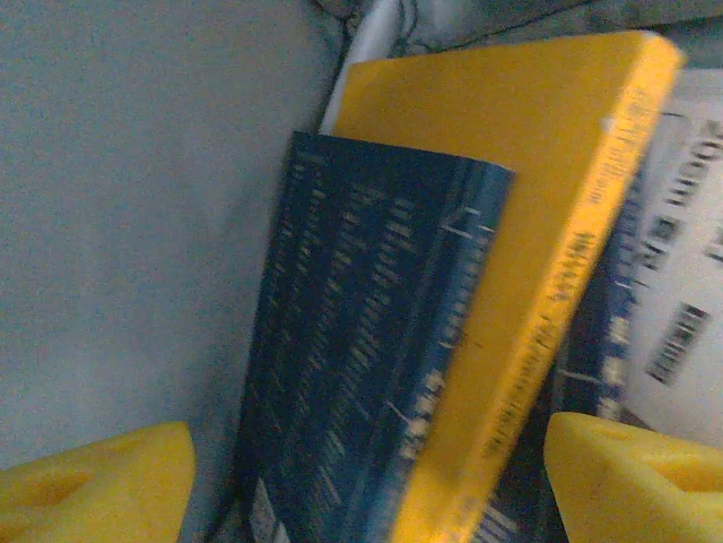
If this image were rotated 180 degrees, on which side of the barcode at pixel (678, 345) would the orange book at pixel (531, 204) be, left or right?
right
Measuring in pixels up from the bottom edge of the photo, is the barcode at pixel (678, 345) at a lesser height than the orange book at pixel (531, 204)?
yes
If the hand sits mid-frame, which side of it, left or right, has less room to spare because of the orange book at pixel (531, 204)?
right
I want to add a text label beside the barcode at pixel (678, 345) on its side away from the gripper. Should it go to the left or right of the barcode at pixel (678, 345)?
right
